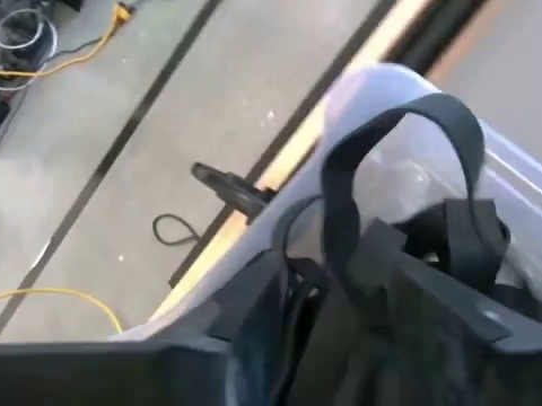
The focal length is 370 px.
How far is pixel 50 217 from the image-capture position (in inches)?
73.92

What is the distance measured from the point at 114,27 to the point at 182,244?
4.122 ft

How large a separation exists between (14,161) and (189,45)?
128.4 centimetres

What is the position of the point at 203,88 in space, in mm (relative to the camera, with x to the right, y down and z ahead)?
(-271, -468, 1524)

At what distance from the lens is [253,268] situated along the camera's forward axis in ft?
0.30

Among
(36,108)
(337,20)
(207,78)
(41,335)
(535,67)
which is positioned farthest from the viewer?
(36,108)

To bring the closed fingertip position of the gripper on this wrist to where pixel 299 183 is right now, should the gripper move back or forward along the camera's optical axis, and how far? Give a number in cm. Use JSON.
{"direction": "forward", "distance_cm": 5.6}

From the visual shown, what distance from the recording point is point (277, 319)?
0.09 m

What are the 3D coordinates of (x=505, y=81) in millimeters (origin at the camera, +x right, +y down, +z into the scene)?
(121, -63, 179)

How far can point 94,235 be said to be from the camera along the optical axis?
5.517ft

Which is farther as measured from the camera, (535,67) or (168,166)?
(168,166)

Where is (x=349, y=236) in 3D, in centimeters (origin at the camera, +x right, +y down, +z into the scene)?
(3.0, 1.3, 13.7)

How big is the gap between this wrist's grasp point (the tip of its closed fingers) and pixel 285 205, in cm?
6.3

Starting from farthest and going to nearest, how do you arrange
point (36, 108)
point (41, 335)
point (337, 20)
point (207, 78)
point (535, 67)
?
point (36, 108), point (41, 335), point (207, 78), point (337, 20), point (535, 67)

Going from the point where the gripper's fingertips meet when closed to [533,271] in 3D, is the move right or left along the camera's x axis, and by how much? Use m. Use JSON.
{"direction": "right", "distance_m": 0.094}

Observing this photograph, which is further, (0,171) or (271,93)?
(0,171)

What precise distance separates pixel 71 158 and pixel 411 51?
2003mm

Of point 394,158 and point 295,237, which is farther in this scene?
point 295,237

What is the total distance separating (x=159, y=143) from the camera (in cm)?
158.9

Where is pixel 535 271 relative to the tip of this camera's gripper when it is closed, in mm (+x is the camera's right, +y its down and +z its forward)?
(95, 9, 39)

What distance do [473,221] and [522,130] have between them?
3.09 inches

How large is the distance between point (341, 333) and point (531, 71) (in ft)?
0.53

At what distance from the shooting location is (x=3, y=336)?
6.078ft

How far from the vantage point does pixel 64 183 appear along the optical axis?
1877 mm

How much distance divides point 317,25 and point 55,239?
1.53 metres

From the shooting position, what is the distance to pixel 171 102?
1610 mm

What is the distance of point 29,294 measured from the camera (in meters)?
1.81
